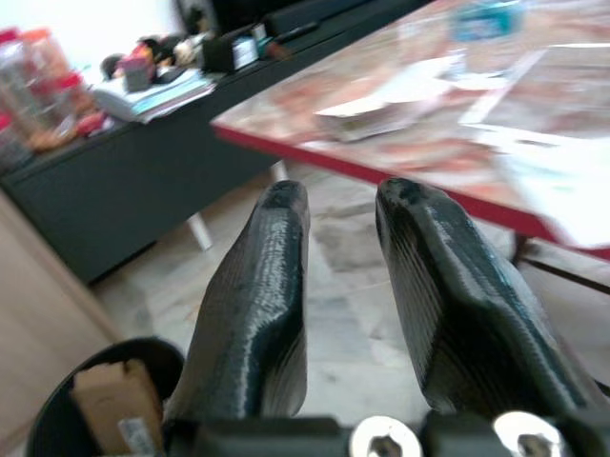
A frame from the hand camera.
<question>Does the surface at (56, 97) sit beyond the 60 cm mark from the camera? Reply YES or NO.</question>
<answer>YES.</answer>
<question>Does the surface at (228, 75) sit beyond the 270 cm mark from the camera? Reply YES or NO.</question>
<answer>NO.</answer>
<question>Does the surface at (570, 22) sit beyond the 100 cm mark from the camera? Reply YES or NO.</question>
<answer>NO.</answer>
<question>Does the surface at (346, 363) sit beyond the 46 cm mark from the camera? Reply YES or NO.</question>
<answer>YES.</answer>
<question>Does the surface at (358, 365) sit beyond the 200 cm mark from the camera? Reply YES or NO.</question>
<answer>NO.</answer>
<question>Does the surface at (486, 129) sit beyond the 10 cm mark from the camera? Reply YES or NO.</question>
<answer>YES.</answer>
